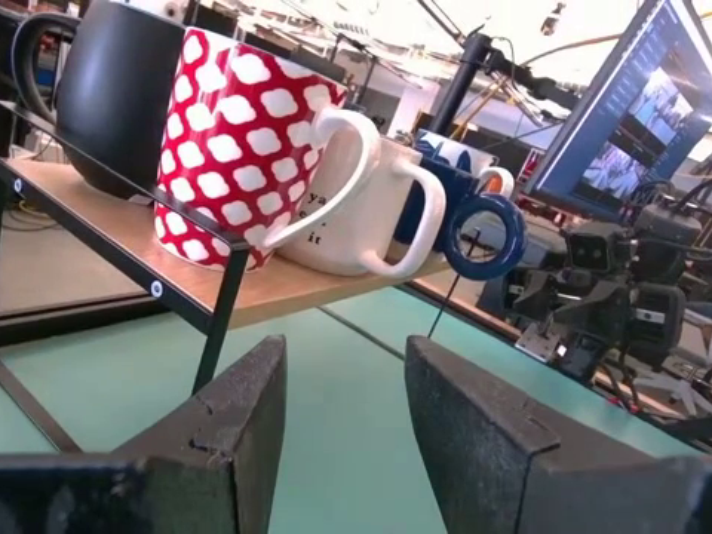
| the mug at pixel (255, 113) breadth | 97 mm |
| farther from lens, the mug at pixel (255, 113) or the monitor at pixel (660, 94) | the monitor |
